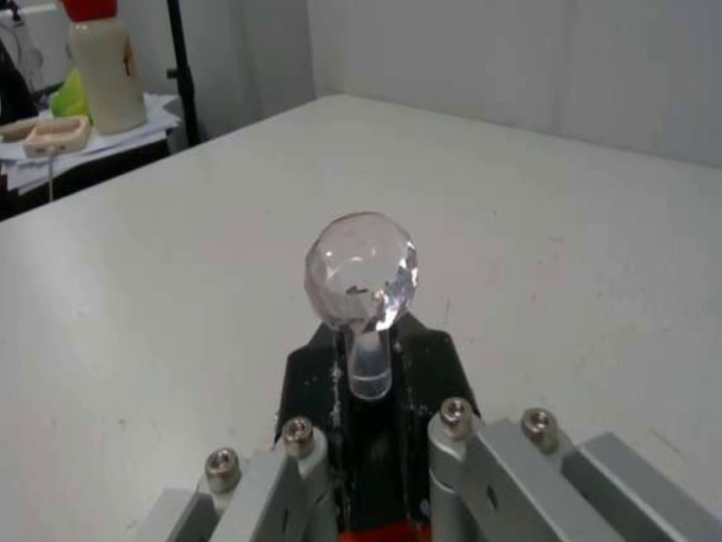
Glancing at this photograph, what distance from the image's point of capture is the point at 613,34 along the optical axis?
328 millimetres

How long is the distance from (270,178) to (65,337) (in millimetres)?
195

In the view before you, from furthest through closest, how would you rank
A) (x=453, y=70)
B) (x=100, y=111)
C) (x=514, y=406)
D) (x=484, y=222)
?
(x=100, y=111) → (x=453, y=70) → (x=484, y=222) → (x=514, y=406)

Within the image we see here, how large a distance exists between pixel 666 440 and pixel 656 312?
6.9 centimetres

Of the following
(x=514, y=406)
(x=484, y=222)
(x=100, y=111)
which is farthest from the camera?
(x=100, y=111)

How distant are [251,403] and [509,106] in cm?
34.6

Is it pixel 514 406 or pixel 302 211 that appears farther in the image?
pixel 302 211

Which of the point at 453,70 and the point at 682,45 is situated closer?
the point at 682,45

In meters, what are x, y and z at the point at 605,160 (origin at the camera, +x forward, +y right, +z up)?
(0.342, 0.201, 0.068)

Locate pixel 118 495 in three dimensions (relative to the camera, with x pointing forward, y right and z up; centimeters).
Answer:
(15.4, -9.5, -6.6)

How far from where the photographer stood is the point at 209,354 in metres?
0.209

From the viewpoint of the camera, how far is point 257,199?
34.5cm

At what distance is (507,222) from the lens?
285 mm

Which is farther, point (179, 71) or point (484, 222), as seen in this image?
point (179, 71)

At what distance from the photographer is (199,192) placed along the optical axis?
0.364 m

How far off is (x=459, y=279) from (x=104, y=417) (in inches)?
7.54

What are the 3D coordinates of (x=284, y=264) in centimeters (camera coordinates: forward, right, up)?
(26.7, -5.1, 0.3)

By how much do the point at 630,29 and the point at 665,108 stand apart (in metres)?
0.053

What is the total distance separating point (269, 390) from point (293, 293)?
0.063 metres

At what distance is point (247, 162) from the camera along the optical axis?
0.414 m

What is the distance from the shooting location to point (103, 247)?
0.302 metres

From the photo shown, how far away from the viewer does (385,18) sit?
1.598ft

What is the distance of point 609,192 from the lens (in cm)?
30.5
